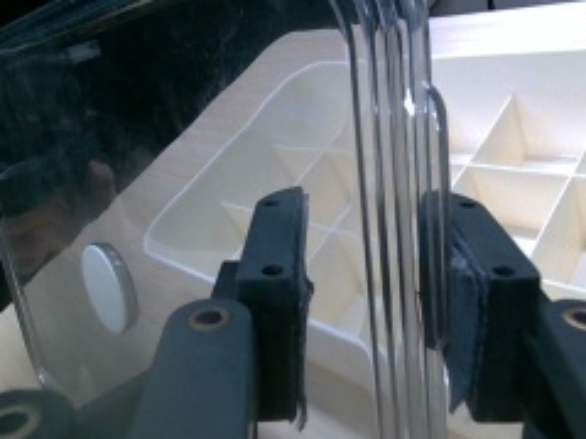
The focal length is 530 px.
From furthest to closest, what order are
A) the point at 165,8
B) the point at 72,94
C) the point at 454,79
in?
the point at 454,79 > the point at 72,94 > the point at 165,8

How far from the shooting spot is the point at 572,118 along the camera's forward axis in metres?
0.297

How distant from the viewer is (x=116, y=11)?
17.6 centimetres

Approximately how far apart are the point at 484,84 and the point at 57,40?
238 mm

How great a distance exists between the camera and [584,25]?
16.08 inches

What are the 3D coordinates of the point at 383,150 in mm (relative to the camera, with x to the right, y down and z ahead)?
(15, -11, 85)

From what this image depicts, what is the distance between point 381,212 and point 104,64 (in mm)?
148

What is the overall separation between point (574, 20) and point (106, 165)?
39.2cm

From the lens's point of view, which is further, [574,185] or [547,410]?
[574,185]

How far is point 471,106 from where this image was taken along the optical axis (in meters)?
0.337

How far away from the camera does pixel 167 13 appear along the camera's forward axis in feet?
0.523

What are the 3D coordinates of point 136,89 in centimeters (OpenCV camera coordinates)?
(-5.5, -4.6, 19.0)

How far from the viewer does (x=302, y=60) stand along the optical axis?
128 mm

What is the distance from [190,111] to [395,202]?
4.32 inches

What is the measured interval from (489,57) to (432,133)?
25.3 centimetres

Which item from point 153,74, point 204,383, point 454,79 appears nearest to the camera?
point 204,383

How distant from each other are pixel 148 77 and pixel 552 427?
0.525 ft

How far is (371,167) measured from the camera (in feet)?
0.284

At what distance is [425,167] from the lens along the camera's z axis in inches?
3.36

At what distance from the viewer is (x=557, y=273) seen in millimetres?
258

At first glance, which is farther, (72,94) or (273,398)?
(72,94)

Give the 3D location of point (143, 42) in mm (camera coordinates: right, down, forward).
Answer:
(-49, -58, 176)

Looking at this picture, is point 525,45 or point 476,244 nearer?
point 476,244
